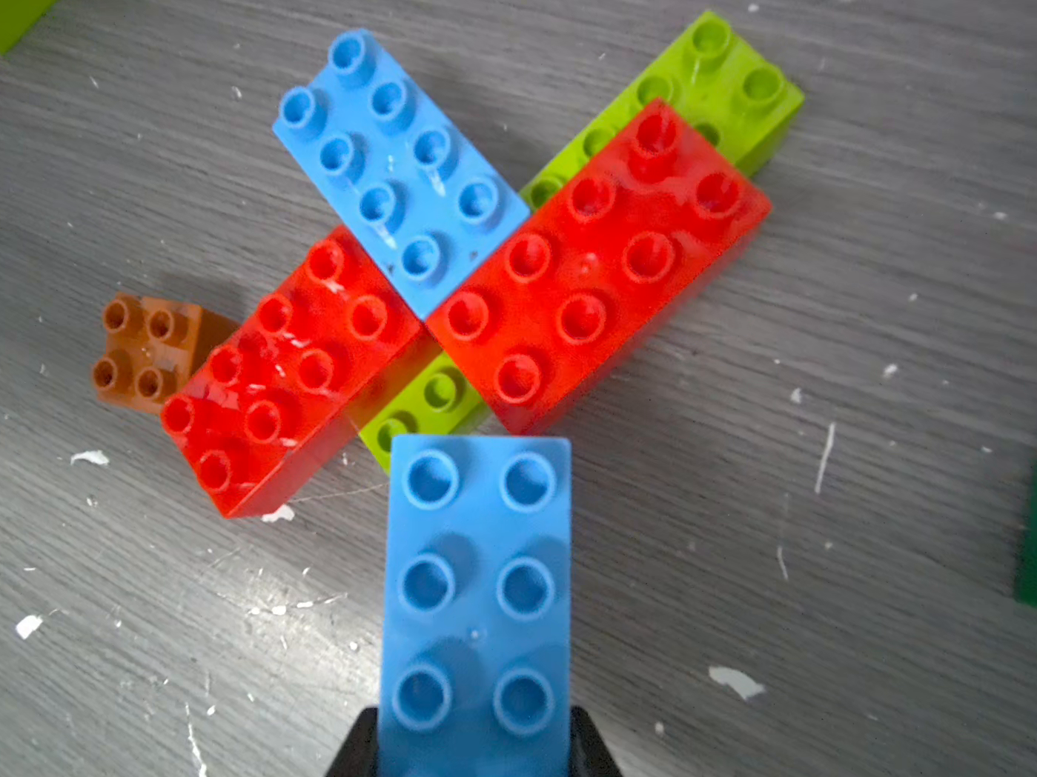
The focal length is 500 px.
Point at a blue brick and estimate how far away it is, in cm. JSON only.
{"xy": [481, 493], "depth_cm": 8.2}
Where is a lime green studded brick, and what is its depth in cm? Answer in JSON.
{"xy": [728, 92], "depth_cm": 10.8}
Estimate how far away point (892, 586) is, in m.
0.12
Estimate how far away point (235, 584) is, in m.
0.16
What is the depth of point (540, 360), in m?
0.10
